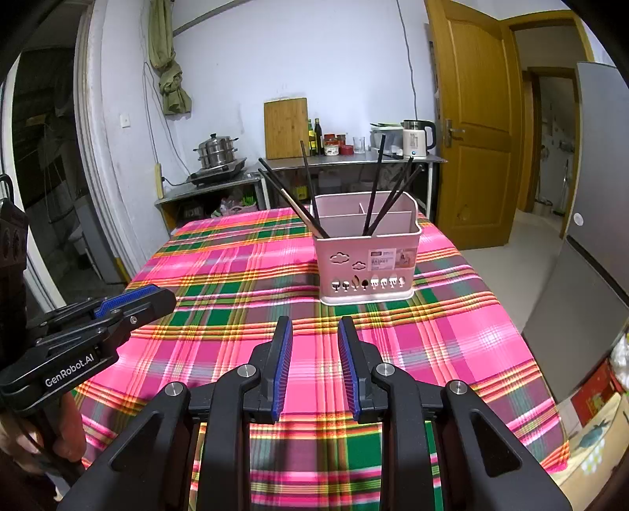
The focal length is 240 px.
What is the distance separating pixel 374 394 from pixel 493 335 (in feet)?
1.001

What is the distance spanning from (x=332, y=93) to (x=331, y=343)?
1.721 meters

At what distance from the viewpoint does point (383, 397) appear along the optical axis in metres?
0.068

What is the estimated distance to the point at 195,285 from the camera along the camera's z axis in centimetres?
44.4

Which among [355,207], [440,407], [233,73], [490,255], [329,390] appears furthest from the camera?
[490,255]

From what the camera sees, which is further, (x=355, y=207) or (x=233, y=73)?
(x=233, y=73)

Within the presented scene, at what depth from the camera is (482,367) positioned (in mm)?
226

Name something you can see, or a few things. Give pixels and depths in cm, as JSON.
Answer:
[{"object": "plaid tablecloth", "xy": [236, 267], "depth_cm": 48.1}, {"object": "pink utensil basket", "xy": [367, 262], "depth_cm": 32.4}, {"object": "wooden door", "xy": [476, 130], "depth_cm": 115.7}]

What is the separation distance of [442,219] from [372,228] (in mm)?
1511

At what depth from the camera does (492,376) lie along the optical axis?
0.211m

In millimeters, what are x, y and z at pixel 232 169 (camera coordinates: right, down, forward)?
(-477, -564, 1304)

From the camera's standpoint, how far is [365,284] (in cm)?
34.7

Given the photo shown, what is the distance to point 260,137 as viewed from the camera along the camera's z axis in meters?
1.585

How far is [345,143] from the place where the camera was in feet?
5.184

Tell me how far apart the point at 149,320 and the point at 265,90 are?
1819mm

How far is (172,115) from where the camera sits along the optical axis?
4.548 feet

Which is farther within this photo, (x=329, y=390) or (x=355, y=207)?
(x=355, y=207)

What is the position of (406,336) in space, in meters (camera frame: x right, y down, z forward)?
(0.123, 0.095, 0.293)
